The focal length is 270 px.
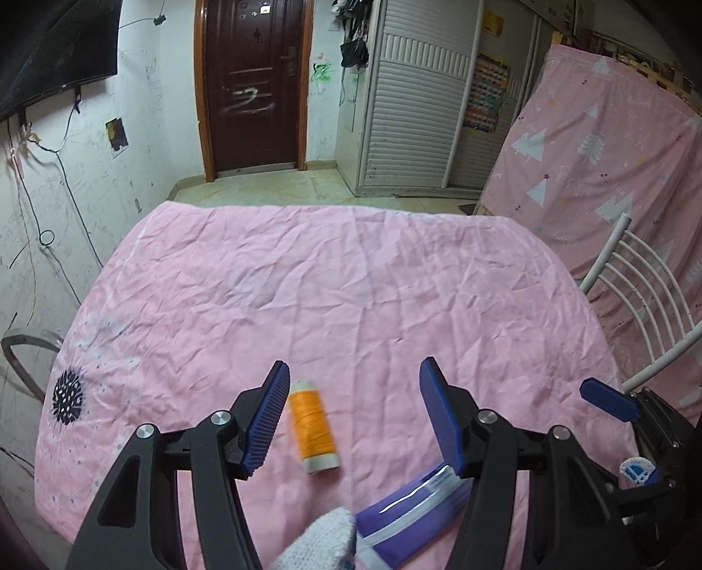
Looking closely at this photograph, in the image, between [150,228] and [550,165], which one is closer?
[150,228]

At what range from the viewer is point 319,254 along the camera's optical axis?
25.3 cm

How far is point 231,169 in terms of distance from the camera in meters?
2.008

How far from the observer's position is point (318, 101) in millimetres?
1740

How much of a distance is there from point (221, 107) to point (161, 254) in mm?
2160

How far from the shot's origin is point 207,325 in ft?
0.616

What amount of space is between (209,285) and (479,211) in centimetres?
175.3

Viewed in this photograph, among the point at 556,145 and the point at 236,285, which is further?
the point at 556,145

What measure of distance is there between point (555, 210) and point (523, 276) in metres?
1.212

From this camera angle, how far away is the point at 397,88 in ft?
4.289

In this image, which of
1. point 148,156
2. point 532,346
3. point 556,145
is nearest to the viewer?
point 532,346

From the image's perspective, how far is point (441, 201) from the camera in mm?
2011

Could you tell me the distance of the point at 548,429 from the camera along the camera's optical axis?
15.0 centimetres

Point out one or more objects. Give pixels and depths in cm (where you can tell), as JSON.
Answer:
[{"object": "orange thread spool", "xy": [313, 432]}, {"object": "pink sheet", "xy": [351, 285], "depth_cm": 23.2}]

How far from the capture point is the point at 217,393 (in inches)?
6.04

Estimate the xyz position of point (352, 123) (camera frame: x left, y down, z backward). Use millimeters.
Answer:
(-1, -1232, -1610)

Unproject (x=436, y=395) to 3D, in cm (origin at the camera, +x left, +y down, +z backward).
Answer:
(-3.2, 3.6, -9.4)

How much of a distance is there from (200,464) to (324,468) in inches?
3.45
